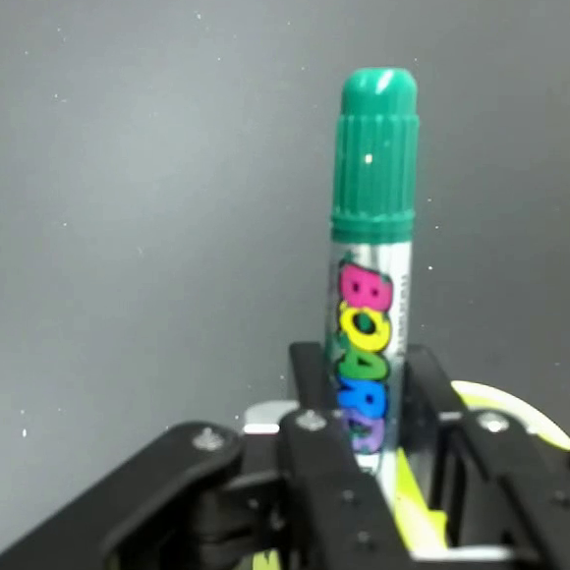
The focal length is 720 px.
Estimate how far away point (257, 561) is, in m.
0.27
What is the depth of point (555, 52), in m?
0.50
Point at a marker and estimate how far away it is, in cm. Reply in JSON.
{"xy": [374, 249], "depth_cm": 14.9}
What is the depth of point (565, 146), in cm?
45.1
